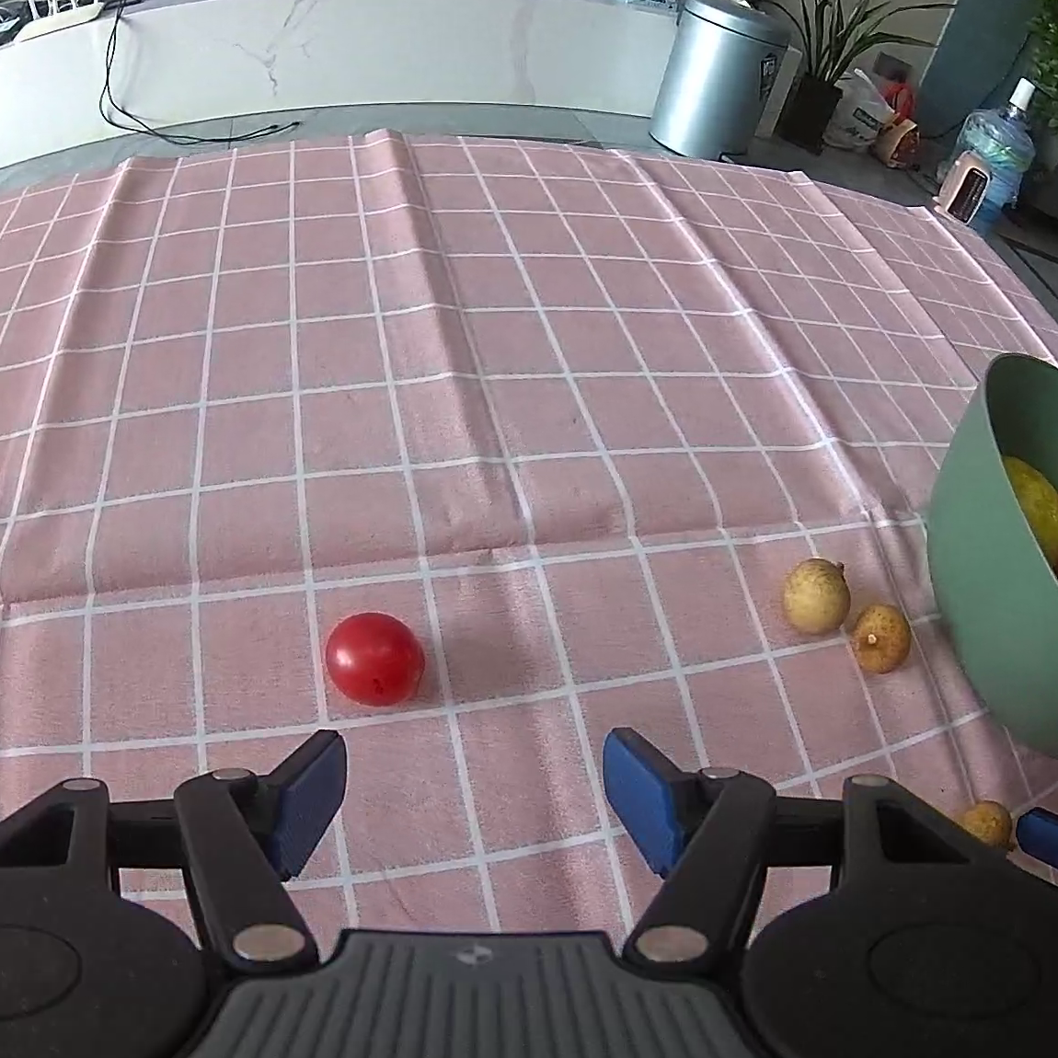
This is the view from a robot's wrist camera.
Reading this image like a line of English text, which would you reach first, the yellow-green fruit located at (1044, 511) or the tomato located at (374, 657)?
The tomato.
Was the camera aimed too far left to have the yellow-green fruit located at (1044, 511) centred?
Yes.
